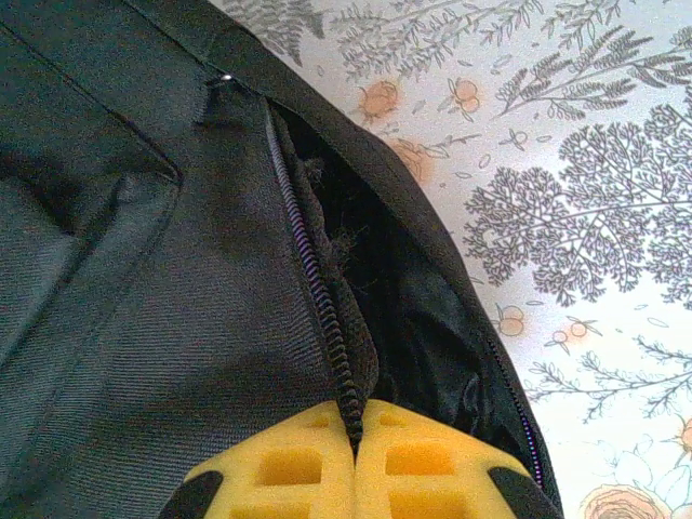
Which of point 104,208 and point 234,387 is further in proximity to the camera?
point 104,208

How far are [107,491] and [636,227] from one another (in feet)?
0.778

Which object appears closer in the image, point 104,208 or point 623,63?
point 104,208

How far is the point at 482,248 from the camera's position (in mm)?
213

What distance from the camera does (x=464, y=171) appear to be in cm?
21.5

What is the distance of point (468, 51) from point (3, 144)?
226mm

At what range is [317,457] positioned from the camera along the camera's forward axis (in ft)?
0.232

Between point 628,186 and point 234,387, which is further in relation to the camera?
point 628,186

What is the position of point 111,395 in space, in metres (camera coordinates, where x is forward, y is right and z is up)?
(0.145, -0.082, -0.047)

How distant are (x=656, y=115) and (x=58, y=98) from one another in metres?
0.267

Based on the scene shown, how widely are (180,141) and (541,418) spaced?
0.206m

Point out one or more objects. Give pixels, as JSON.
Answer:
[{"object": "pocket", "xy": [422, 314]}]

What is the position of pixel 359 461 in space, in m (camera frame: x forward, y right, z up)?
(0.066, 0.002, -0.032)

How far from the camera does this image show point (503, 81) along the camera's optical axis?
210mm

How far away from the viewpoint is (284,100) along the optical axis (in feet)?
0.427

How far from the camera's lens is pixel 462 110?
21.5 centimetres

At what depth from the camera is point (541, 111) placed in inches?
8.07

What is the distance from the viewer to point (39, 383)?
15.8 centimetres
